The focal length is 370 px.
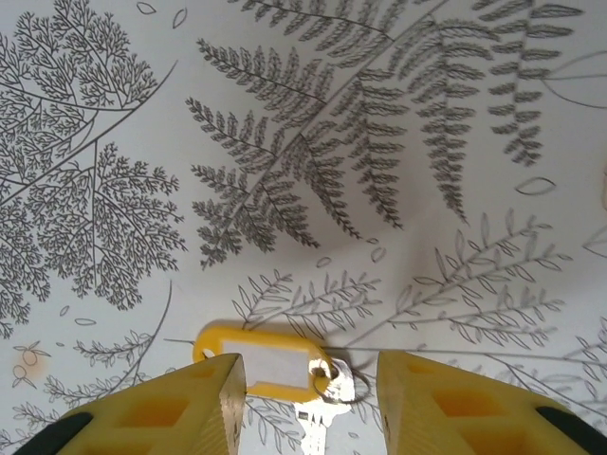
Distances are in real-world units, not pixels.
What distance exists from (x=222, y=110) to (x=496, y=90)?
3.13 inches

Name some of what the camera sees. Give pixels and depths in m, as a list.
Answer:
- yellow-tagged key (275, 366): 0.125 m

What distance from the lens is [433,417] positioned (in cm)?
6.1

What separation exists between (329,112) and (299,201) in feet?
0.092

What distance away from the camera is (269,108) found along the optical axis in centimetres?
11.3

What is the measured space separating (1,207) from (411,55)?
0.156m

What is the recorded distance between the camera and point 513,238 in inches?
4.08

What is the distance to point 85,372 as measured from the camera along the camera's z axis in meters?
0.143

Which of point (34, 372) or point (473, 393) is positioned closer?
point (473, 393)

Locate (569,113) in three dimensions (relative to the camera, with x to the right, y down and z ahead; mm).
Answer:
(69, -30, 96)

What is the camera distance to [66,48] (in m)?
0.125

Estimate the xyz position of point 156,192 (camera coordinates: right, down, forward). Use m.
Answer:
(-0.051, -0.012, 0.125)

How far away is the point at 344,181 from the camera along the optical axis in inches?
4.38

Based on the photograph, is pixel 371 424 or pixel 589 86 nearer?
pixel 589 86

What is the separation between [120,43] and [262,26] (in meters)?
0.049

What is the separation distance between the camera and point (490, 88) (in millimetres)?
99

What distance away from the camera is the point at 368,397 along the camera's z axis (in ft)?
0.392
